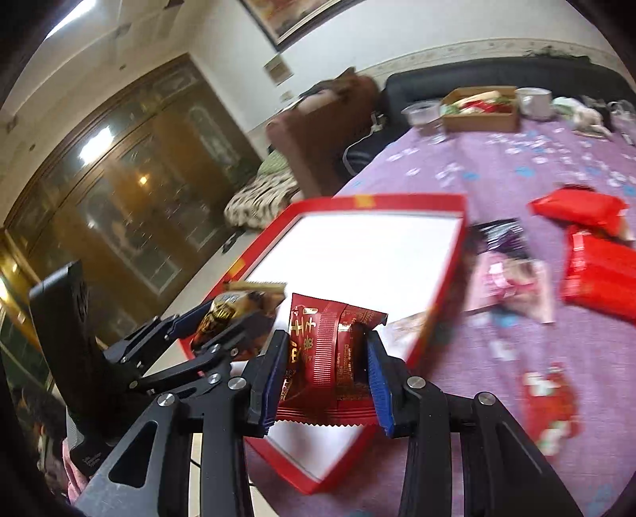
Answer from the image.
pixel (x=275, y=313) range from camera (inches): 7.0
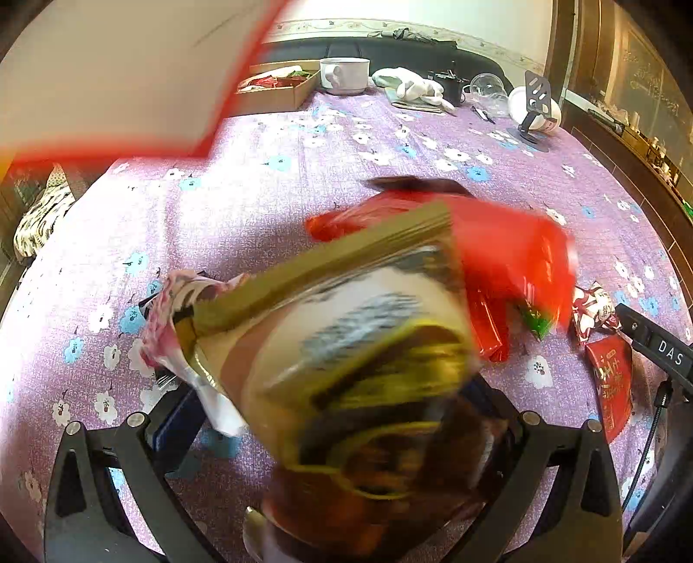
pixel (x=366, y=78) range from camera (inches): 13.8
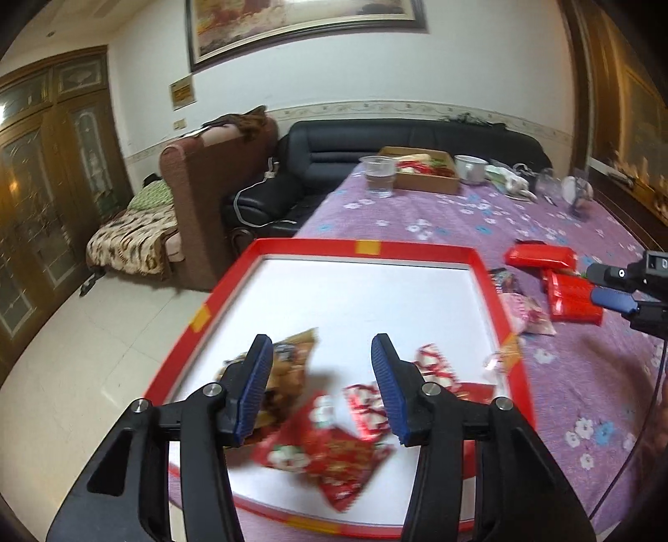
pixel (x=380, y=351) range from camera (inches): 3.9
